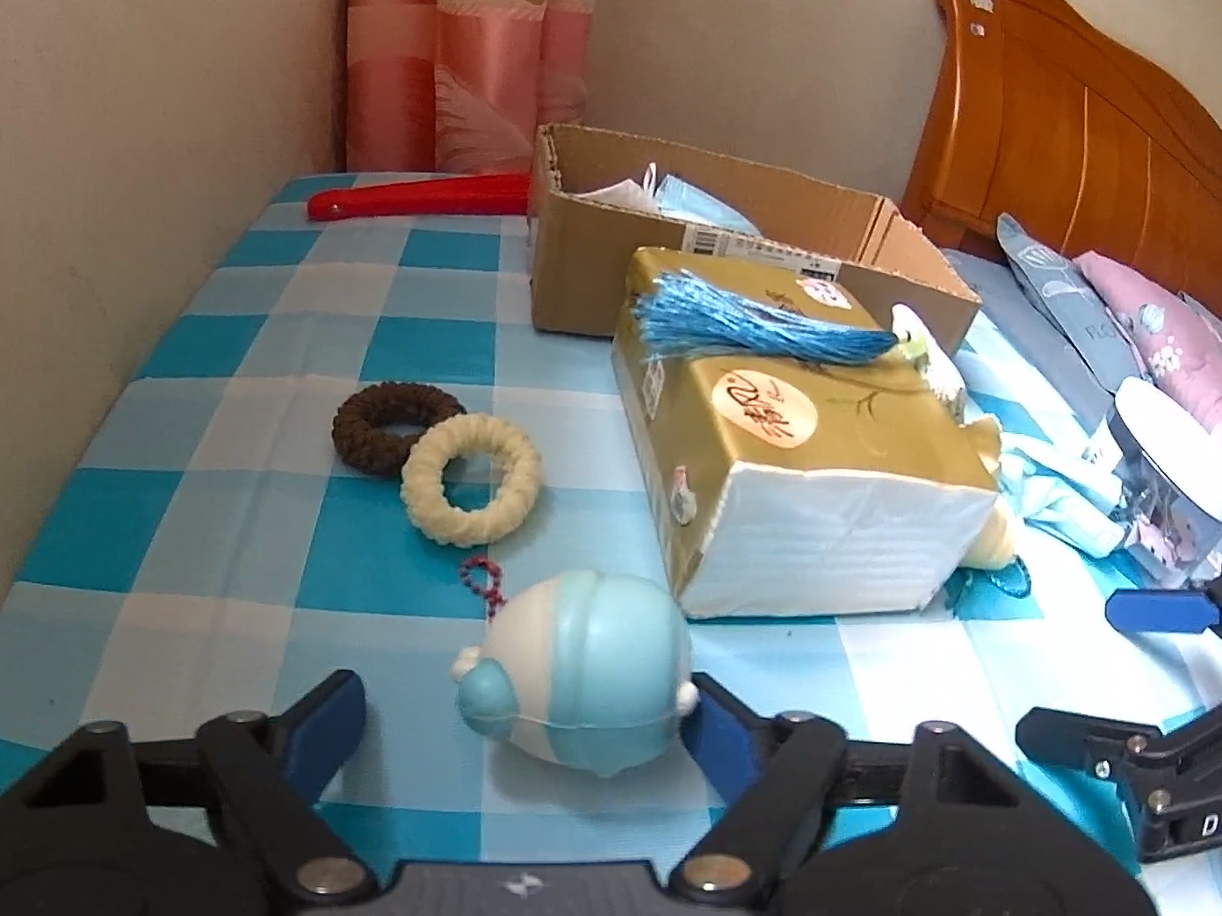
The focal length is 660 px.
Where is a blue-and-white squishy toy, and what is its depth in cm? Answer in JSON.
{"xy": [582, 673], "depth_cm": 12.6}
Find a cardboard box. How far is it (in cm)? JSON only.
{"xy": [820, 228], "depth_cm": 35.9}
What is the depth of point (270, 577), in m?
0.19
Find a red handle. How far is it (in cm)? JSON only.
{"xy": [465, 193], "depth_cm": 39.0}
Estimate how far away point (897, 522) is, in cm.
16.1
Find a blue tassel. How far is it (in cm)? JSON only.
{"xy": [689, 316], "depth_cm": 18.4}
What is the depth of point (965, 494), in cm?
15.5
